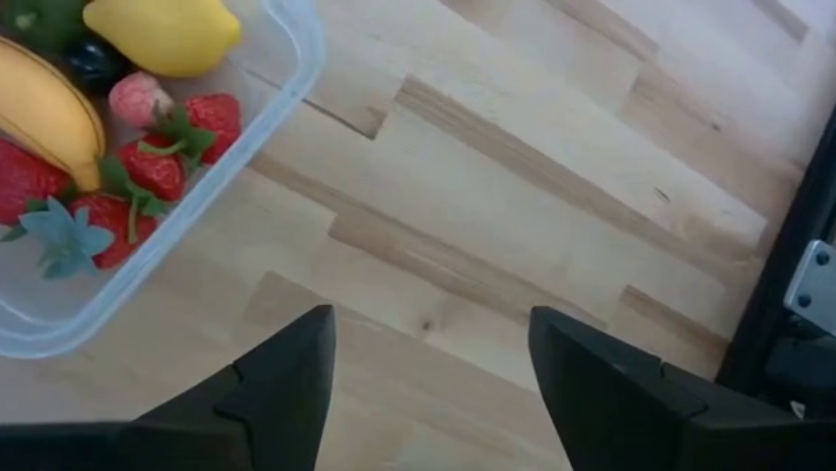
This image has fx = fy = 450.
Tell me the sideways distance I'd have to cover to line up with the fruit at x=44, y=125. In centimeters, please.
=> Left 15.8 cm.
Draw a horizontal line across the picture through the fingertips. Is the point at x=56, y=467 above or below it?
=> Below.
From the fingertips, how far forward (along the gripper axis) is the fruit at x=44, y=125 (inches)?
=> 3.7 in.
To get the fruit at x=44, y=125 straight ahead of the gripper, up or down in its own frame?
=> Up.
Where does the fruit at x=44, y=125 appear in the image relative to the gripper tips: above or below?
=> Above.
